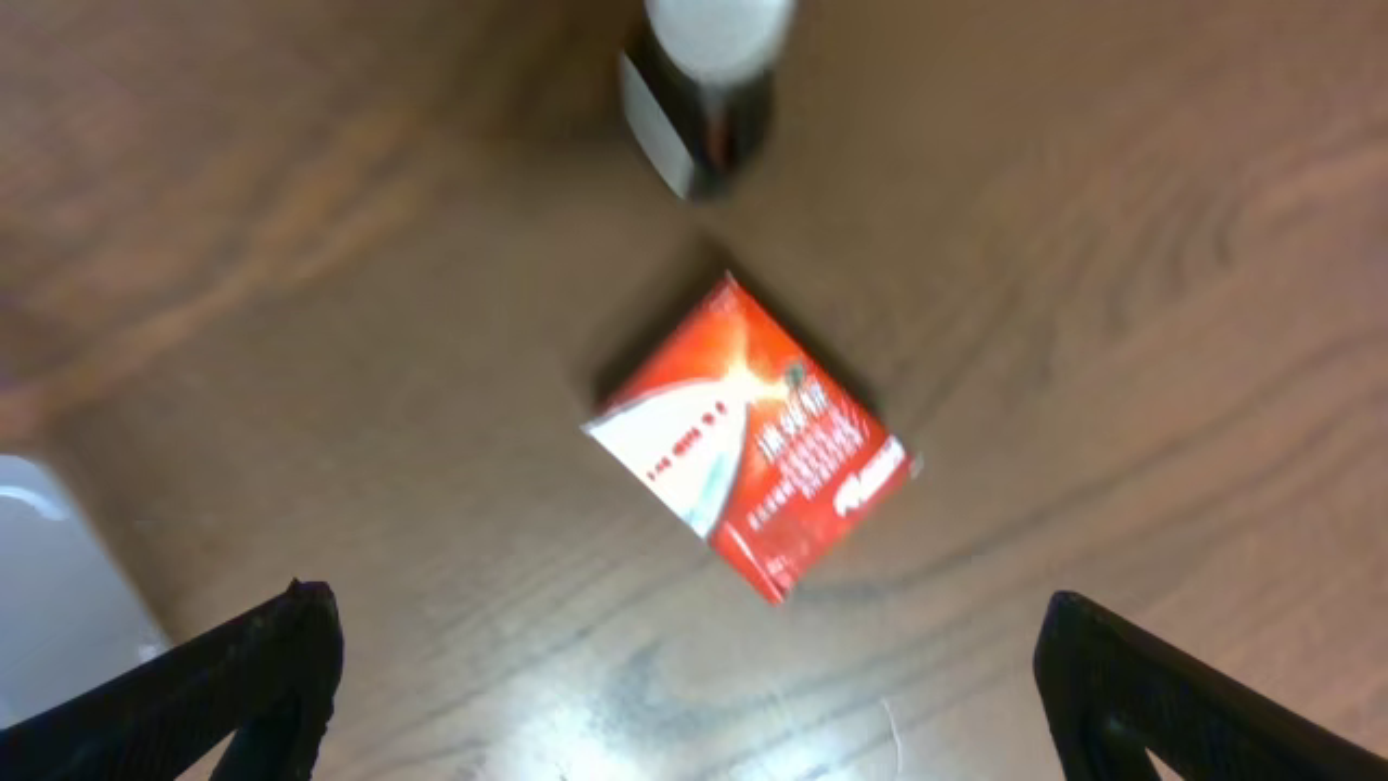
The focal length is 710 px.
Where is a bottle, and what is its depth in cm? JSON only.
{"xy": [703, 70], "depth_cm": 15.9}
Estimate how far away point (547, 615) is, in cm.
25.9
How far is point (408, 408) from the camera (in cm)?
25.2
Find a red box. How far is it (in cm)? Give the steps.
Location: (747, 461)
Edge pixels: (659, 348), (844, 537)
Apparent size = √((844 - 659)² + (537 - 348)²) = 264 px
Actual size ≈ 8.6 cm
Distance from the camera = focal length × actual size / apparent size = 710 × 8.6 / 264 = 23.1 cm
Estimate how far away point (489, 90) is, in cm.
25.1
